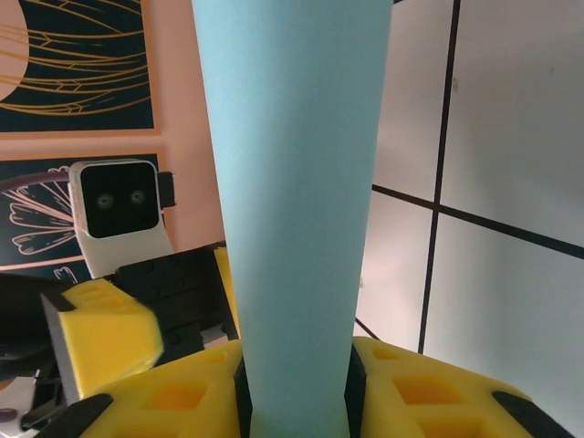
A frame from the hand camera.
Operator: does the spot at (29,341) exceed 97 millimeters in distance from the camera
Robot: yes
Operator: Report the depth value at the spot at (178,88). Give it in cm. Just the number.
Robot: 61.3
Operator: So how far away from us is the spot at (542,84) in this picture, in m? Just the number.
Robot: 0.122
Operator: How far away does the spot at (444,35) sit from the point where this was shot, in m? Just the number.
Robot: 0.158
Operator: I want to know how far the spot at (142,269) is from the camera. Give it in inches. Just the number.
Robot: 7.9
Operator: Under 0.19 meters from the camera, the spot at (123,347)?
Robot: yes
